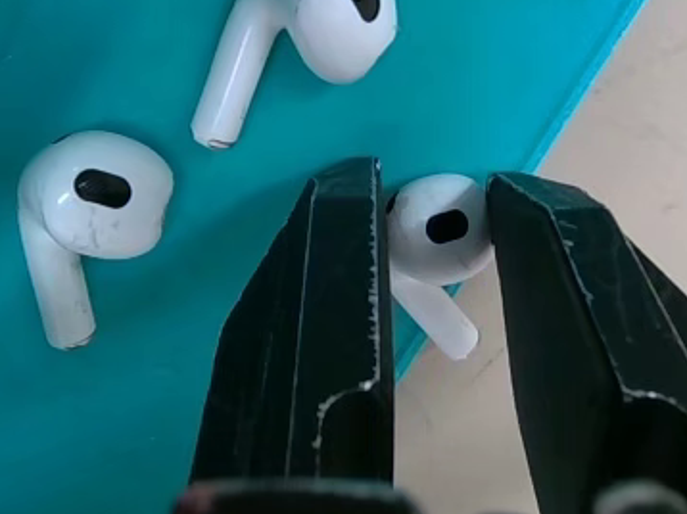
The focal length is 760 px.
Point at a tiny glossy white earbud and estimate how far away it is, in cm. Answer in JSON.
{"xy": [94, 190], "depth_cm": 9.2}
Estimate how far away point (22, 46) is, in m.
0.094
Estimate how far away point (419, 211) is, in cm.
9.6
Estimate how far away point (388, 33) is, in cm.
9.4
